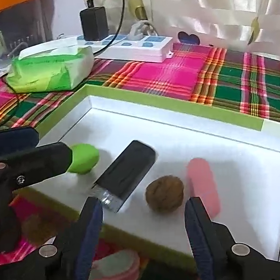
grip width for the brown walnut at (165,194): 1.2 inches
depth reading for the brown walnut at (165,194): 6.9 inches
